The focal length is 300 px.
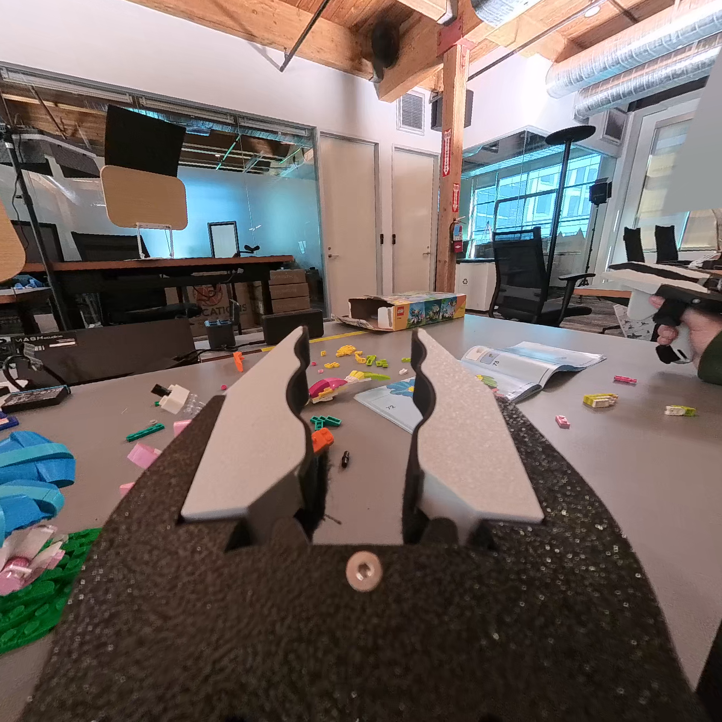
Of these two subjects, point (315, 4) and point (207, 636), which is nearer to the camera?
point (207, 636)

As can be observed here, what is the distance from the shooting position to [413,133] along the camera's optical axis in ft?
14.817

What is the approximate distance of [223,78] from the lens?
10.352ft

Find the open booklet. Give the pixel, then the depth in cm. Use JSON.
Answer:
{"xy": [523, 367], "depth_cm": 40.5}

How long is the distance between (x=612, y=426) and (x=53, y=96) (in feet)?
15.088

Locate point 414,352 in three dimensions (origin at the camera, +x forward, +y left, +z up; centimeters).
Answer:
(12.5, -2.2, 0.3)

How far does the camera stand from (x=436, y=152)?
15.715ft

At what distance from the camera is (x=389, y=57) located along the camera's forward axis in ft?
11.890

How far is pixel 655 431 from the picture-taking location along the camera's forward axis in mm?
280

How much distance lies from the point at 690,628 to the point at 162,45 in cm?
457.3

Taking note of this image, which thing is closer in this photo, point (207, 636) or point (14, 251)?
point (207, 636)

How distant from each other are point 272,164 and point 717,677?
457.7cm

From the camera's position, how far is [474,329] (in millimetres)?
691

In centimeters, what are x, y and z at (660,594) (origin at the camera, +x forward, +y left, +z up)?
(14.8, -14.6, -11.4)

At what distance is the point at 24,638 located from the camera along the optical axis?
13.7 cm

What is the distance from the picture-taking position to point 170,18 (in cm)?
283.1

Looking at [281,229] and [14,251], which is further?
[281,229]

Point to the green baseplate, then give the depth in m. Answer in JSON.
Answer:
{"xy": [35, 593], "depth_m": 0.148}

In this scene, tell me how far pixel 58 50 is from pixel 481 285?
4.954 metres
